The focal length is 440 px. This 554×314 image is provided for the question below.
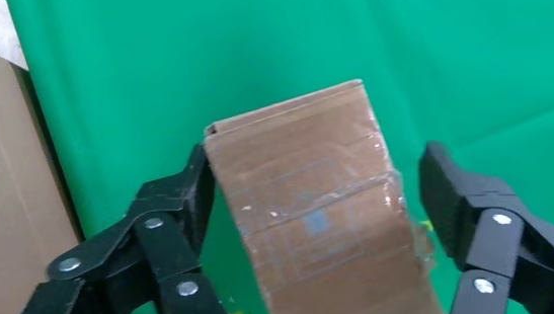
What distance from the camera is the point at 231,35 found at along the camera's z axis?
0.367 metres

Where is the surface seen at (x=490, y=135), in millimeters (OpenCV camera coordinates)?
(195, -20, 395)

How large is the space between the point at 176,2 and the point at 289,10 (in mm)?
94

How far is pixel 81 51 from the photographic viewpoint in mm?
359

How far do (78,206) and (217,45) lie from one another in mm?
173

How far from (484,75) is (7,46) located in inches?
16.07

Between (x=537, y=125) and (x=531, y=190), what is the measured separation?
0.201ft

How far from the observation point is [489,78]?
393 millimetres

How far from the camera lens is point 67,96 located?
1.179 ft

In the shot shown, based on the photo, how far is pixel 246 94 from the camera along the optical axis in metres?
0.369

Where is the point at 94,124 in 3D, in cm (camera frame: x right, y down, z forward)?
(-14.7, -2.7, 36.0)

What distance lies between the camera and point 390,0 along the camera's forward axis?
381 millimetres

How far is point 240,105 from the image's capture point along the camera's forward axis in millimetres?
369

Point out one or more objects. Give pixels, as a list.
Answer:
- box [326, 221]

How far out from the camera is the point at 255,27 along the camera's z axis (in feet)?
1.211
